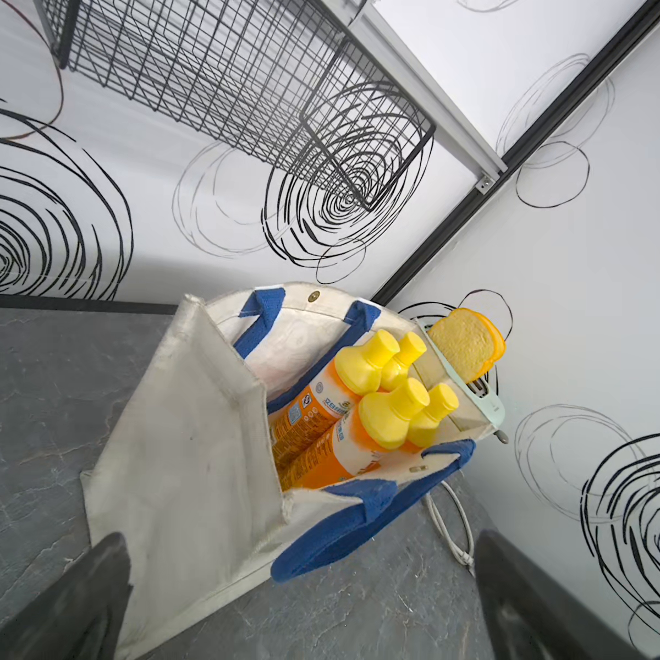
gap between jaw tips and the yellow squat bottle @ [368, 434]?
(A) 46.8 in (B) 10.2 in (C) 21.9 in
(B)

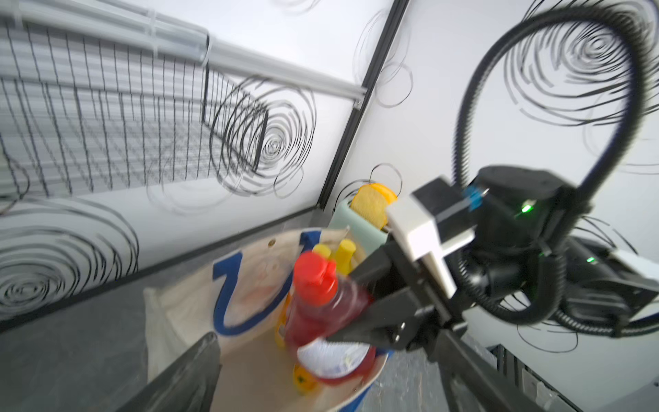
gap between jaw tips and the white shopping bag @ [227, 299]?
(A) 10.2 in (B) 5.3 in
(A)

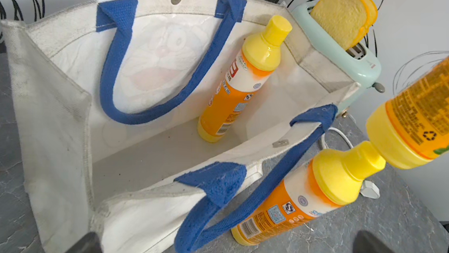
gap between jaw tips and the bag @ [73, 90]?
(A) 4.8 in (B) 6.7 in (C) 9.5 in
(A)

